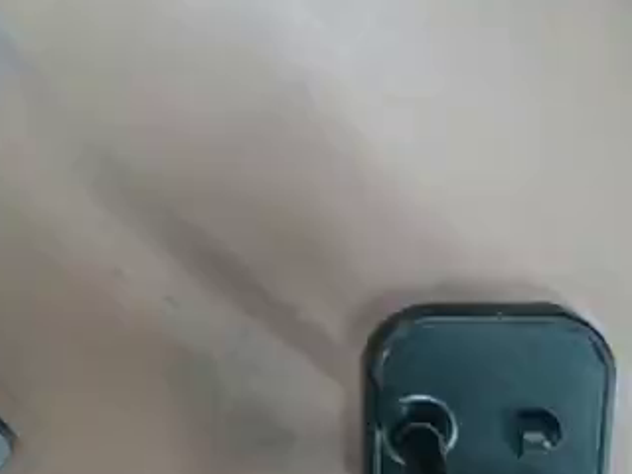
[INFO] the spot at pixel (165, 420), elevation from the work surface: 0.0in.
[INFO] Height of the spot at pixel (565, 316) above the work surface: 0.7in.
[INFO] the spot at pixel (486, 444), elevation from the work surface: 0.7in.
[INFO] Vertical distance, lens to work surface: 14.8in.
